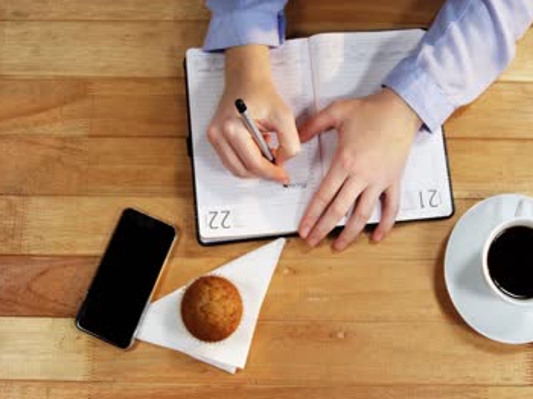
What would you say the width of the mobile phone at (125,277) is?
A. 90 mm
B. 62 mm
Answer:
B
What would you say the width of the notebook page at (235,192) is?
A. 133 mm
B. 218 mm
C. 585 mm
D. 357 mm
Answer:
A
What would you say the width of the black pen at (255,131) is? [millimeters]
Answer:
9 mm
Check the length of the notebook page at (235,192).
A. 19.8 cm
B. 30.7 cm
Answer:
A
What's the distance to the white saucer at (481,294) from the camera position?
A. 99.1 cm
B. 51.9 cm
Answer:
A
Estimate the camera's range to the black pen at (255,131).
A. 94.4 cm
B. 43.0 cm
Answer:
A
